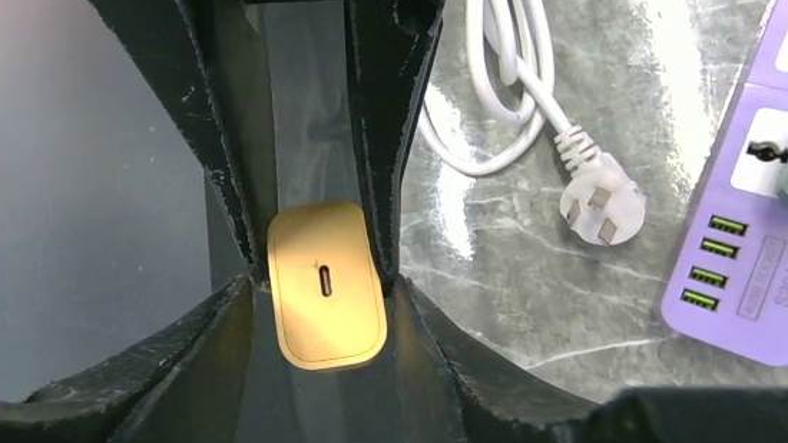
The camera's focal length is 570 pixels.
<question>Where would you grab the purple power strip, its left or right side, to pull it in toward the middle of the image?</question>
<answer>Left.</answer>
<question>Tapping the purple power strip on its right edge sends it which way, toward the centre or away from the centre of the image?</question>
<answer>Toward the centre.</answer>
<question>For someone looking through this camera's viewfinder, is the plug on their left or right?</question>
<answer>Right.</answer>
<question>If you slide a card upward over the picture from the bottom, which of the purple power strip or the plug disappears sooner?</question>
<answer>The purple power strip.</answer>
